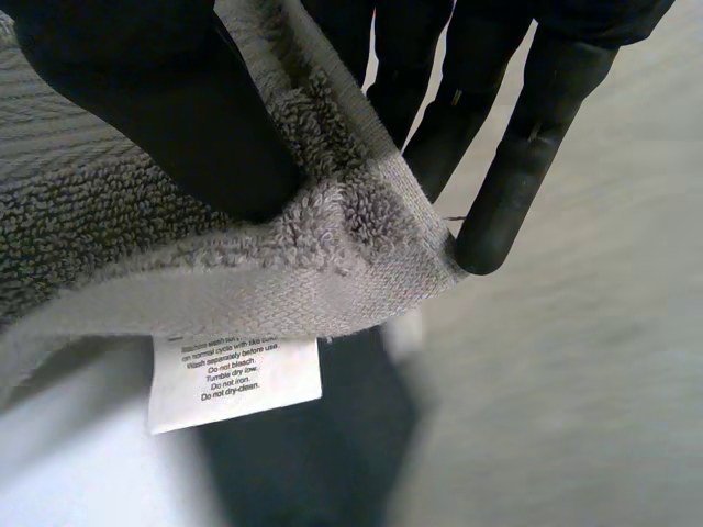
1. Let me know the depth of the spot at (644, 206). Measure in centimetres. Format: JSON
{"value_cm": 51.2}
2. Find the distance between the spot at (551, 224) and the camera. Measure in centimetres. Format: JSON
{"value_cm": 55.4}
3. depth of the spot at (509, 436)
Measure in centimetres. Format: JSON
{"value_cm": 67.0}
